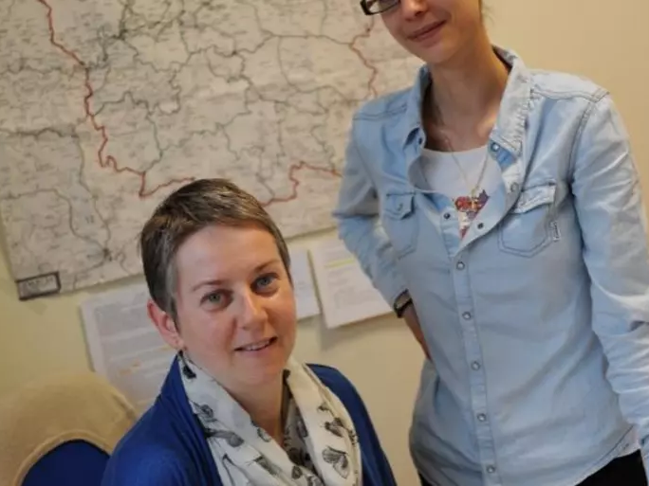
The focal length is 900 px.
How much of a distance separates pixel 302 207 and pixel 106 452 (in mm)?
654

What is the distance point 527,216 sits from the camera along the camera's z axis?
1.23m

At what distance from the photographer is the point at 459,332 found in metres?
1.33

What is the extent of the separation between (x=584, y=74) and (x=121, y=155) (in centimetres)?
114

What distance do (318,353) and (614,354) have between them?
90 centimetres

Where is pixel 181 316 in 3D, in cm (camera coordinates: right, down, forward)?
(-19, 10, 117)

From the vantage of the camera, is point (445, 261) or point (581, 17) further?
point (581, 17)

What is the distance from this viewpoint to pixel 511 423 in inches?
51.6

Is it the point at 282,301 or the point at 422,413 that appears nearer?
the point at 282,301

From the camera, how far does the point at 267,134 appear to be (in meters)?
1.91

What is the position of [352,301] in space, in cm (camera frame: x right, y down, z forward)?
(6, 13, 200)

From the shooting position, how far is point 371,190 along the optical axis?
152cm

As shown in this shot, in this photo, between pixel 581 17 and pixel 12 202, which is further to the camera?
pixel 581 17

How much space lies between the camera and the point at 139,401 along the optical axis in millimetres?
1864

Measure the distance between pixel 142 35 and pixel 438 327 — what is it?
0.88 m

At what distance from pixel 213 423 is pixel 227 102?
0.87m

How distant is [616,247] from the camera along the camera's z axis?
46.2 inches

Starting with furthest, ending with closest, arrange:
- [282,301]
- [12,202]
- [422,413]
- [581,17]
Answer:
[581,17], [12,202], [422,413], [282,301]

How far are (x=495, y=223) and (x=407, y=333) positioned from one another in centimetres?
87

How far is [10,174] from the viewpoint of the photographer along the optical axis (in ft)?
5.66

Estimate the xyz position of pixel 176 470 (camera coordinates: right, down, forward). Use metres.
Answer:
(-0.18, 0.28, 1.11)

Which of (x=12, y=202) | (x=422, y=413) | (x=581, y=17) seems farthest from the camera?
(x=581, y=17)

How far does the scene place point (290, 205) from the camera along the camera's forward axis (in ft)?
6.36
